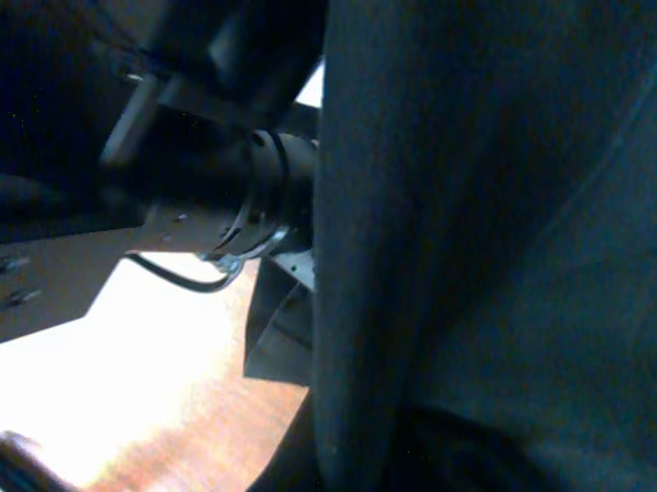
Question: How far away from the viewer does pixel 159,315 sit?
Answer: 39.0cm.

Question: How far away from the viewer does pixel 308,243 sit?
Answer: 21.3cm.

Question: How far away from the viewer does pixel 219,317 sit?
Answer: 37.1cm.

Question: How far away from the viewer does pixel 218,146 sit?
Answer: 14.9cm.

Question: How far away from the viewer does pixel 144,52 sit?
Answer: 10.7cm.

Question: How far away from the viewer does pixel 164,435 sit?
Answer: 39.9cm.

